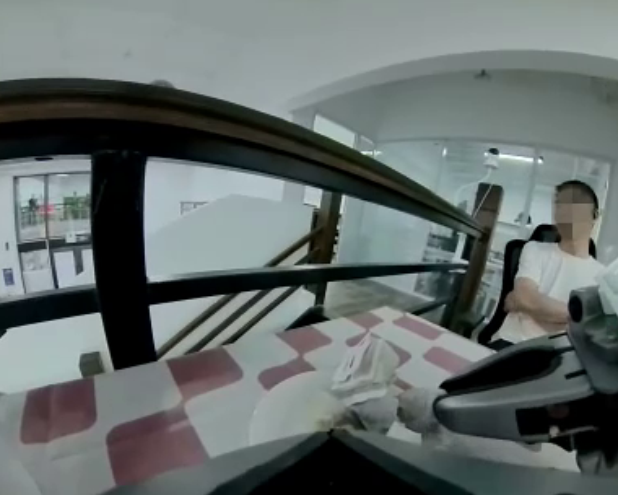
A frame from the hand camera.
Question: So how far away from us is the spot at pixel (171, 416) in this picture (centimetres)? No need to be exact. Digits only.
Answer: 15

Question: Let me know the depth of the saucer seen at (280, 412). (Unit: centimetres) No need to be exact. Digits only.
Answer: 16

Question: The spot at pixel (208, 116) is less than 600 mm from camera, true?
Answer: Yep.

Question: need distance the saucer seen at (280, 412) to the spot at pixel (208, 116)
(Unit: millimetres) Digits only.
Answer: 317

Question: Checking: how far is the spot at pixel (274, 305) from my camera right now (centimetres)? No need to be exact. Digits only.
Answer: 216

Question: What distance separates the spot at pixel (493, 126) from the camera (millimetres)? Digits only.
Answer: 2499

